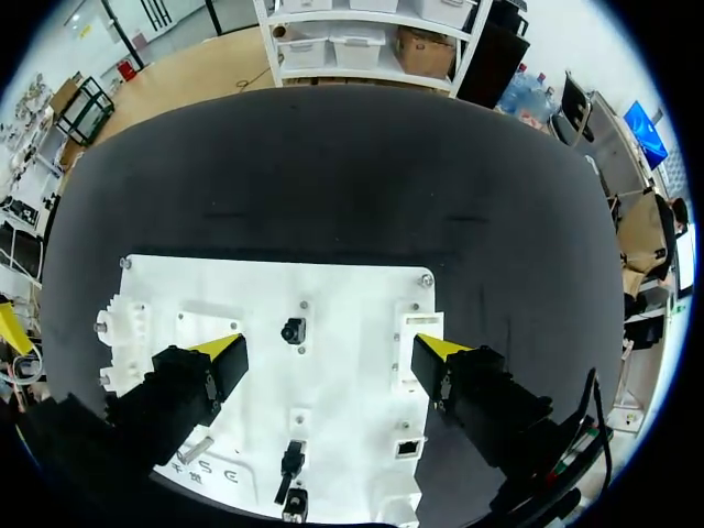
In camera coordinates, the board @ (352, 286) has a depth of 16.2 cm.
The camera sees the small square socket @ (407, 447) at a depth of 11.5 cm.
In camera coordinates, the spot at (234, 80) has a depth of 113.7 cm.
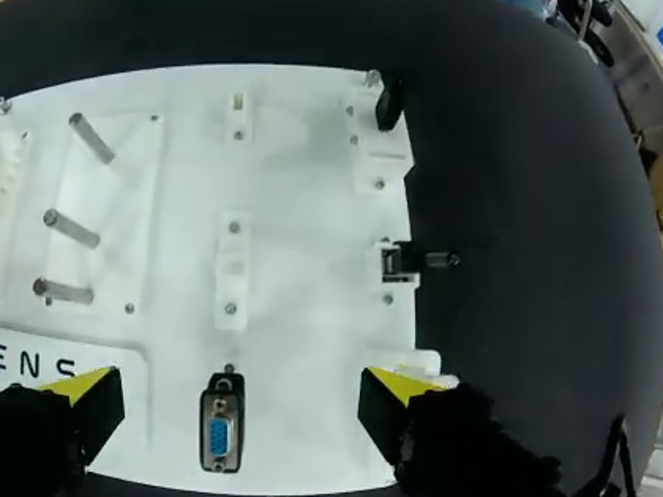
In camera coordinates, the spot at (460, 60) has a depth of 23.8 cm.
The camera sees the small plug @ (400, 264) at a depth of 15.0 cm.
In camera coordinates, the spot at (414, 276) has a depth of 15.7 cm.
